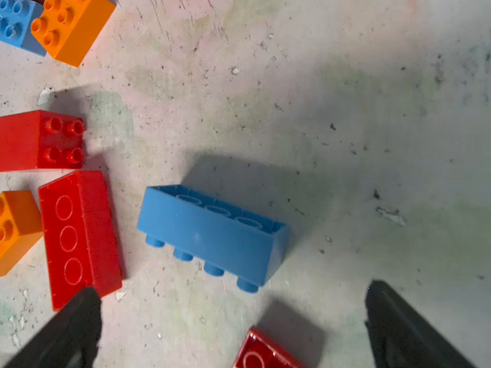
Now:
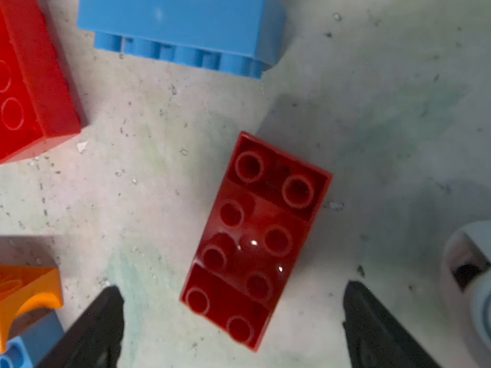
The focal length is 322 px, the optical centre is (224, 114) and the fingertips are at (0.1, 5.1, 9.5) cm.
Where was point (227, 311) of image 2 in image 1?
out of view
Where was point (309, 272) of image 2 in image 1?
out of view
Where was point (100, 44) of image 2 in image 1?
[148, 241]
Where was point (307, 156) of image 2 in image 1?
[301, 350]
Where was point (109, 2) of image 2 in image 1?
[162, 218]
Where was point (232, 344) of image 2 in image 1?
out of view
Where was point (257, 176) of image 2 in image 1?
out of view
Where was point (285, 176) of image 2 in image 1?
out of view
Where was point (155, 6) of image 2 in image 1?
[195, 230]
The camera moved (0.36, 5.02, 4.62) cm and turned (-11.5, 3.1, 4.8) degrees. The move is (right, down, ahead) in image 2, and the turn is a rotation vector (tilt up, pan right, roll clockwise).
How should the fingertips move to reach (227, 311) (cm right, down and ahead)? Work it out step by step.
In image 1: out of view, so can't triangulate
Estimated depth ~ 11.1 cm
Right of the camera ~ 0.1 cm
Down from the camera ~ 6.3 cm
From the fingertips = (right, down, depth) - fingertips = (0.1, 6.3, 11.1) - (0.1, 5.1, 9.5) = (0.0, 1.2, 1.6) cm
Between the fingers? no
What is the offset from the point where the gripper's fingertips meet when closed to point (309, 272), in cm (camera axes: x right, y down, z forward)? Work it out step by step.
In image 1: out of view, so can't triangulate
Estimated depth ~ 12.0 cm
Right of the camera ~ 3.1 cm
Down from the camera ~ 5.5 cm
From the fingertips = (right, down, depth) - fingertips = (3.1, 5.5, 12.0) - (0.1, 5.1, 9.5) = (3.0, 0.4, 2.5) cm
Between the fingers? no
